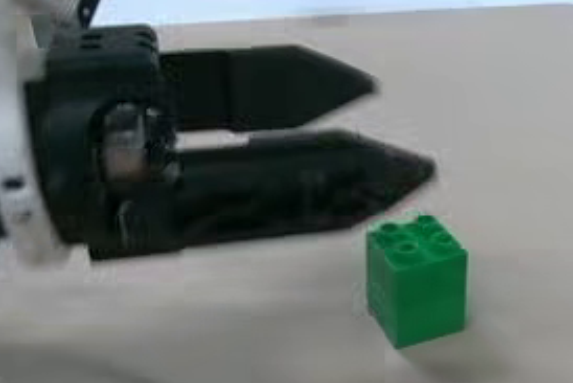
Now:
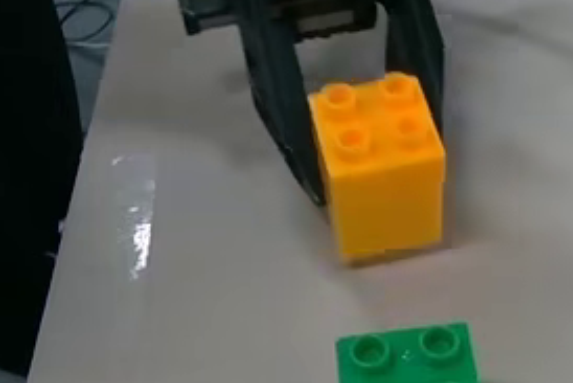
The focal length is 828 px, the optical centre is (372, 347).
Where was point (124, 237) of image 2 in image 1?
out of view
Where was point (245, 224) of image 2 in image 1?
out of view
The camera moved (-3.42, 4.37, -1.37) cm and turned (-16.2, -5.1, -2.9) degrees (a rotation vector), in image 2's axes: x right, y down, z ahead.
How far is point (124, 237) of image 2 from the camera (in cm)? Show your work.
Match in image 1: out of view, so can't triangulate
Depth by eye: about 25.3 cm
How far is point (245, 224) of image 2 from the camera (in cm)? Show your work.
Match in image 1: out of view, so can't triangulate
Depth by eye: about 25.3 cm
